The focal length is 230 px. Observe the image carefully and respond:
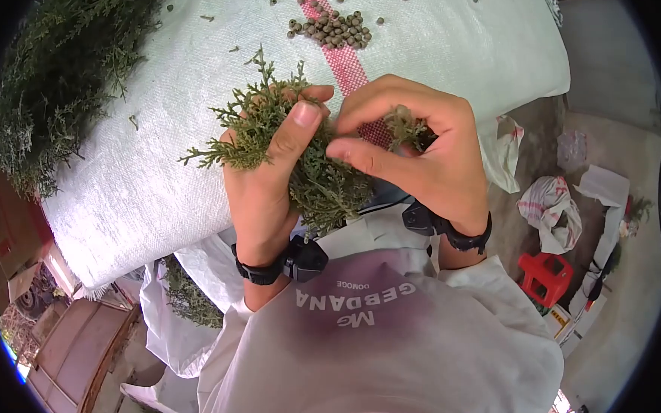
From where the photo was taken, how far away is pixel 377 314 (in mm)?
251

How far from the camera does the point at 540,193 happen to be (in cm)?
104.4

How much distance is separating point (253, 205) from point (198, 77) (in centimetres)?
14.9

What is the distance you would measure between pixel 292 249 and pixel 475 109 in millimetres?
266

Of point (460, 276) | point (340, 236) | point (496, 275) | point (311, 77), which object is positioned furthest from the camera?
point (340, 236)

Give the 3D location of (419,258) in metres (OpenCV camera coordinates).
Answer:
(0.152, 0.089, 0.366)

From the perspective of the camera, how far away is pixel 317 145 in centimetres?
15.2

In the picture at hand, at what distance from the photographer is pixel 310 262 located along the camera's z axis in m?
0.21

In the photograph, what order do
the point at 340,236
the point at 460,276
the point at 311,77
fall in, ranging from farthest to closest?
the point at 340,236 → the point at 460,276 → the point at 311,77

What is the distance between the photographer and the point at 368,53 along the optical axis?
7.30 inches

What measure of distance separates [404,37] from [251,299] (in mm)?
363

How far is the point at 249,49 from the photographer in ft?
0.56

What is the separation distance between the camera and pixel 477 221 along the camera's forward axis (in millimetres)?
163

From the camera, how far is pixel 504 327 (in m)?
0.16

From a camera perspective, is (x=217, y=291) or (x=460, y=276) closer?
(x=460, y=276)

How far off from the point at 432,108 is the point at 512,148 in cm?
61.2

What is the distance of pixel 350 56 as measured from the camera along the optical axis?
18.5 centimetres

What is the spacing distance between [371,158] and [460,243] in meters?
0.14

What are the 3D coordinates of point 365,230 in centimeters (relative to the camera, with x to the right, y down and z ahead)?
(5.5, 3.9, 36.2)

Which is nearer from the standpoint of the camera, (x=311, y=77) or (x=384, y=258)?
(x=311, y=77)

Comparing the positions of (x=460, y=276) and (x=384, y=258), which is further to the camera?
(x=384, y=258)

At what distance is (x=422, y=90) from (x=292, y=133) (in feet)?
0.29

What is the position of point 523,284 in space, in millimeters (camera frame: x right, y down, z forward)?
(1677, 702, 1385)
